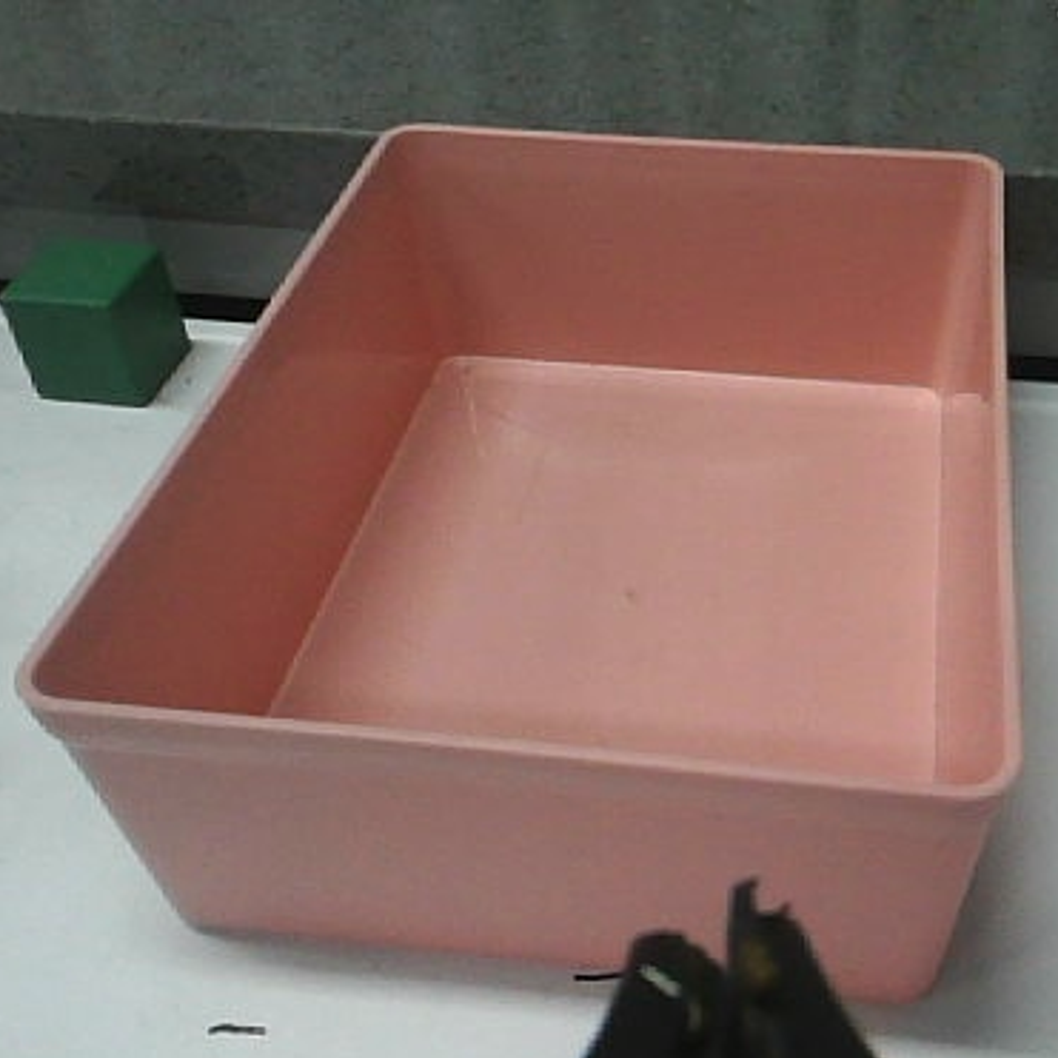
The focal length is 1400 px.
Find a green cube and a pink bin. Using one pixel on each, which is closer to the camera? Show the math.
Green cube: pixel (92, 306), depth ≈ 56.0 cm
Pink bin: pixel (554, 597), depth ≈ 50.2 cm
Comparison: 50.2 < 56.0
Closer: pink bin
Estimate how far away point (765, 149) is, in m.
0.530
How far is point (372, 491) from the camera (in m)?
0.538
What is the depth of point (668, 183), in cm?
54.5
